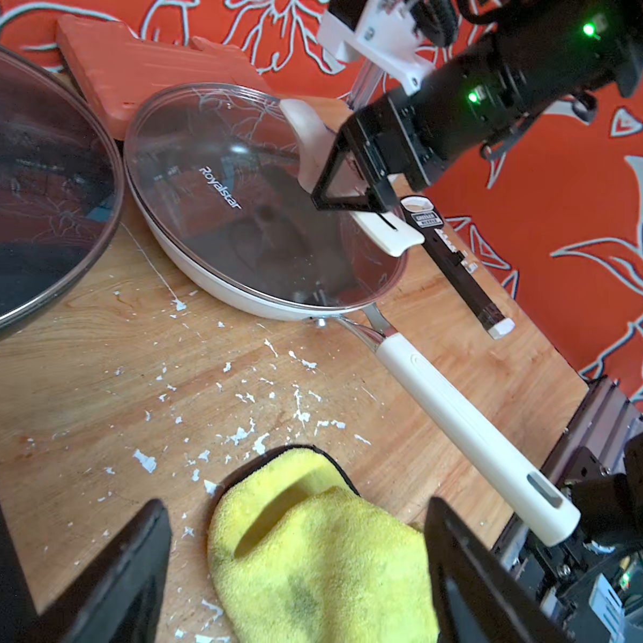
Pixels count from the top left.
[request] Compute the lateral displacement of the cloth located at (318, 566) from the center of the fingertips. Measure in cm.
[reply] 1.7 centimetres right.
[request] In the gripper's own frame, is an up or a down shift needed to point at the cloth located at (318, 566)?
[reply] Shift down.
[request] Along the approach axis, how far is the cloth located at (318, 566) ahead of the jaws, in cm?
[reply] The cloth located at (318, 566): 9.1 centimetres.
